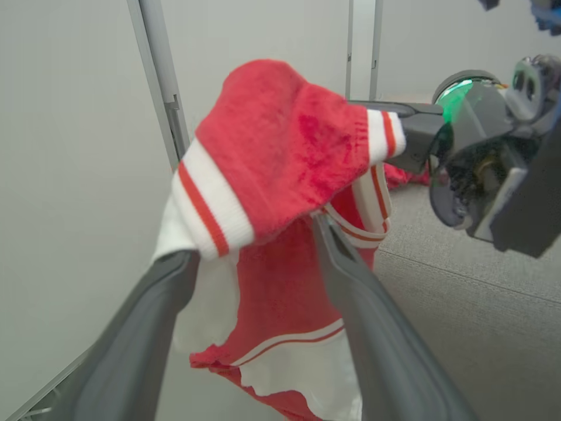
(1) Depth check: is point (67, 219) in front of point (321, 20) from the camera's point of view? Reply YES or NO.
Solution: YES
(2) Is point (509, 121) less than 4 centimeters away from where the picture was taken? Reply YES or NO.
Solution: NO
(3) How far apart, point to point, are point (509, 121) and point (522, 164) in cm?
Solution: 2.2 centimeters or so.
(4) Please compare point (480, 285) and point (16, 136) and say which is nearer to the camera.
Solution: Point (480, 285).
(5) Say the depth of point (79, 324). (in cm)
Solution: About 55.4 centimeters.
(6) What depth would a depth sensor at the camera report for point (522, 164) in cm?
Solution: Roughly 9.9 centimeters.
